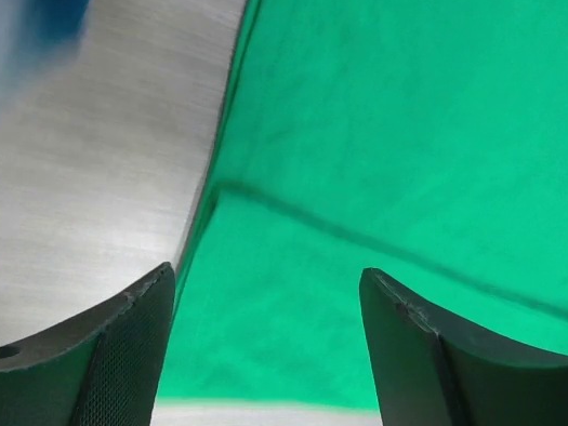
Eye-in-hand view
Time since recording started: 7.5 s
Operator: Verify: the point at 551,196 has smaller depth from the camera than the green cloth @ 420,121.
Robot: no
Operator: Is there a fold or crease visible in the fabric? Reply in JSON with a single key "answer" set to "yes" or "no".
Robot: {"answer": "yes"}
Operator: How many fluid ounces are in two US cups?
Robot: There are 16 US fluid ounces in two US cups.
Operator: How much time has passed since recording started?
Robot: 7.5 seconds
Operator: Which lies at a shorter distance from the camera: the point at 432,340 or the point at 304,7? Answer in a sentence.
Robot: Weighing the point at 432,340 against the point at 304,7 for camera distance, the nearer is the point at 432,340.
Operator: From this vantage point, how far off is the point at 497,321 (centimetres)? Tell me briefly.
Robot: The point at 497,321 lies at roughly 32.6cm from the camera.
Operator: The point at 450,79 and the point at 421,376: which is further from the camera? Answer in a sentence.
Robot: In this photo, of the point at 450,79 and the point at 421,376, the more distant one is the point at 450,79.
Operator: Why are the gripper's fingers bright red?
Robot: They aren't red; they're black.
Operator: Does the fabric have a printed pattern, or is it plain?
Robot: The fabric is plain, with no printed pattern.
